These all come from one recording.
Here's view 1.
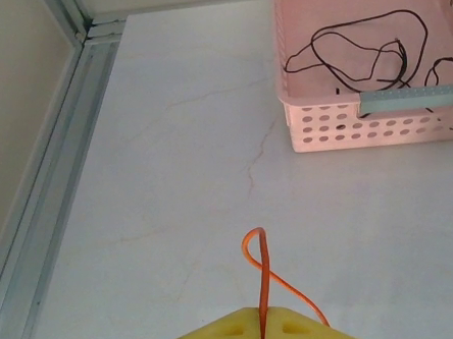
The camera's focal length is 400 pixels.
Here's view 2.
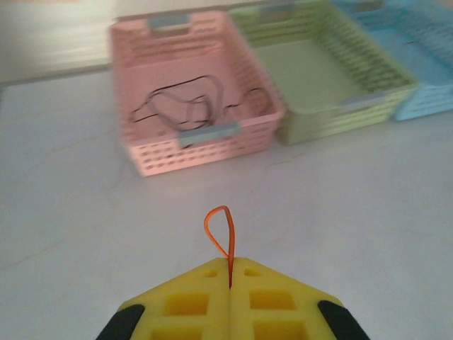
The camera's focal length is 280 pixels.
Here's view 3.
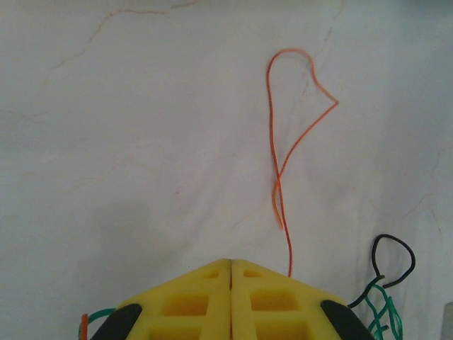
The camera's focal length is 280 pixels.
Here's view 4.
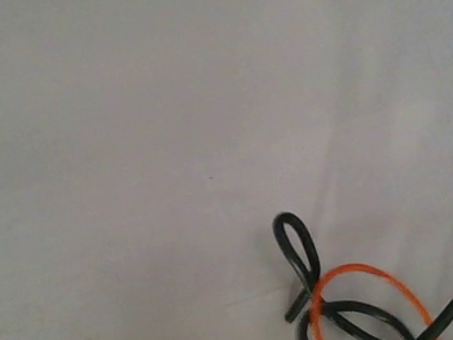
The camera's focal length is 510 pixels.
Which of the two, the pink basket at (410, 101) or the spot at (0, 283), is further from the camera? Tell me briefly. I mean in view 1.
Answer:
The spot at (0, 283).
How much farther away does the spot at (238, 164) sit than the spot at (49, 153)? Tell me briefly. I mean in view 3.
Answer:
4.0 centimetres, approximately.
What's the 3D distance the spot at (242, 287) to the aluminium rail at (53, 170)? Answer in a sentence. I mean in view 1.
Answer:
I get 25.7 centimetres.
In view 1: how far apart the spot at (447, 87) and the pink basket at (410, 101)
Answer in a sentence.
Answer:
My estimate is 3.1 centimetres.
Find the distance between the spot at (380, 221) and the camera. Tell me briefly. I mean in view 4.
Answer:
Approximately 13.9 centimetres.
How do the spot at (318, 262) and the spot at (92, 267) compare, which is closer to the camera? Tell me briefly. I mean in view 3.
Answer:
The spot at (92, 267), it seems.
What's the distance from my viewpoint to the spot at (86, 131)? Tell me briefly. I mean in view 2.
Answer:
Roughly 44.4 centimetres from the viewpoint.
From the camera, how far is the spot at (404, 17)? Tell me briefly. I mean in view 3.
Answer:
Maybe 29.5 centimetres.
